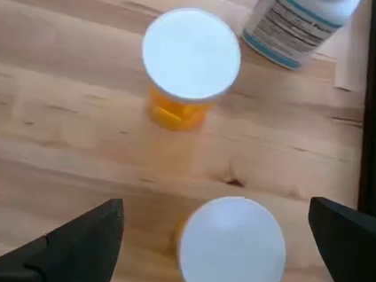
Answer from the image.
Looking at the image, how far left or right of the fingertips is the white labelled bottle near (297, 27)?
A) right 5.0cm
B) left 5.0cm
A

How far must I push the gripper forward so the fingertips line up with the white labelled bottle near (297, 27)?
A) 8.9cm
B) 6.2cm
A

In the tool frame, where vertically is the orange white-capped bottle near (230, 252) compared with the gripper's line of pointing?
A) down 2.1cm
B) up 2.1cm
A

How far should you strafe to line up with the orange white-capped bottle near (230, 252)?
right 0.4cm

